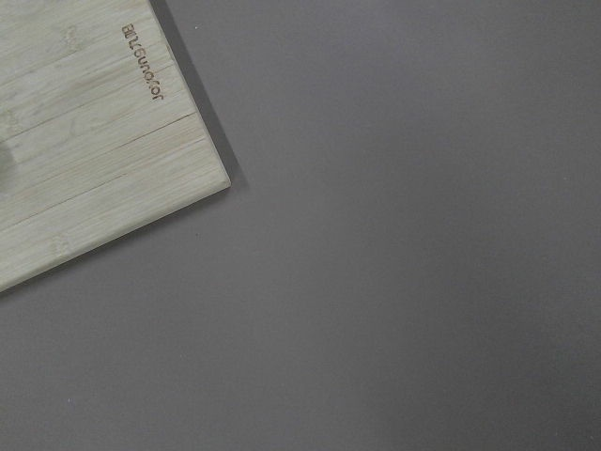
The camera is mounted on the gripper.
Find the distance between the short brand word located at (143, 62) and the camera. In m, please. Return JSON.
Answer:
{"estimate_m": 0.362}
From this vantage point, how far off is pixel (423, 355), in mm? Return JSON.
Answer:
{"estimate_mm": 358}
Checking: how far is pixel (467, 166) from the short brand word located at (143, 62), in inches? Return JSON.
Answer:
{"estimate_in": 11.2}
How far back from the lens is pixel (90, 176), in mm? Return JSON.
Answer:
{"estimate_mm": 356}
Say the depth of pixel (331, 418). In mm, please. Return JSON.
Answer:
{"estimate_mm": 355}
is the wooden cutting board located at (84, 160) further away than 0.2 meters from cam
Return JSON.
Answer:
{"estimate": true}
